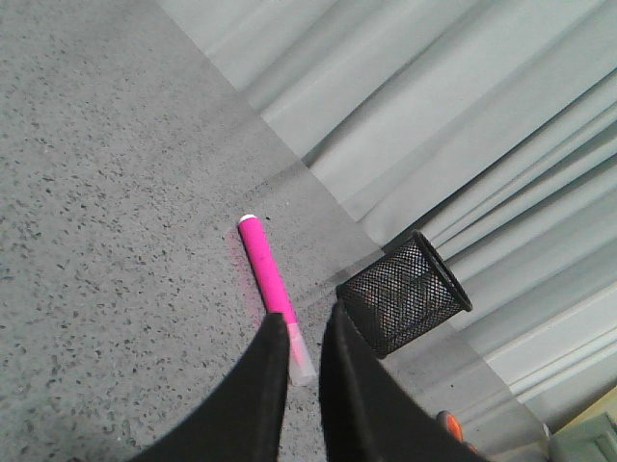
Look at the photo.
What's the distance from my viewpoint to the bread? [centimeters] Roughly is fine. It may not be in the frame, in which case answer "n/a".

n/a

Point to a pen. It may not be in the frame, in which case answer "n/a".

<265, 265>

